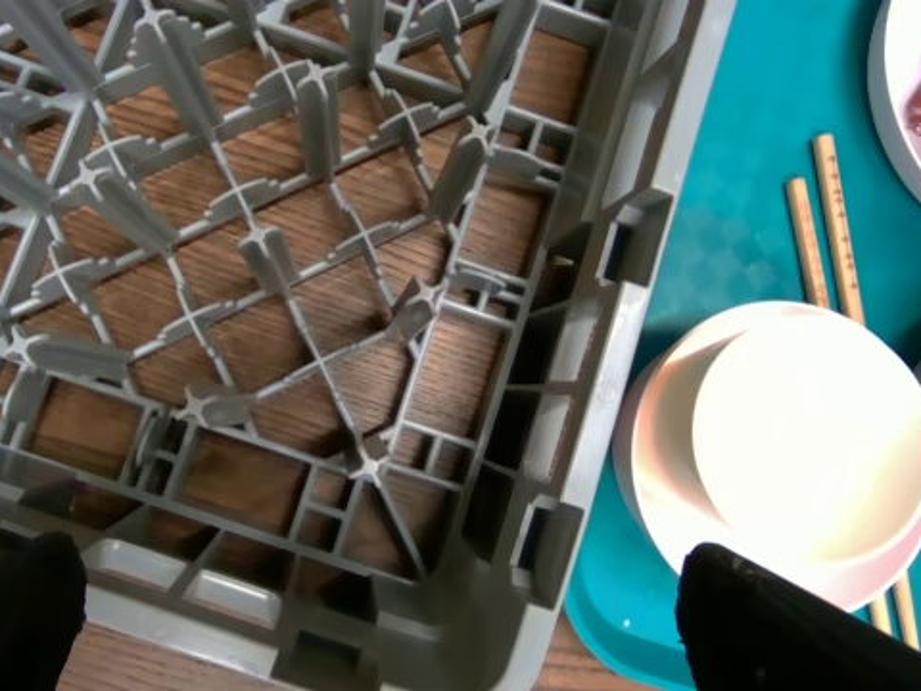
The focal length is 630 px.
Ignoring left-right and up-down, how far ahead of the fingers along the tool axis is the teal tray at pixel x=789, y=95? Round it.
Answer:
approximately 24 cm
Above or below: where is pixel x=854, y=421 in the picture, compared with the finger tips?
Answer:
above
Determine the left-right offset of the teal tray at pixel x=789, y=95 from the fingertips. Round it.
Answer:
right by 19 cm
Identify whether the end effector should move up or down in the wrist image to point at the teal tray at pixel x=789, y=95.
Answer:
up
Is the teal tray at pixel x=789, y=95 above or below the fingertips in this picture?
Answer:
above
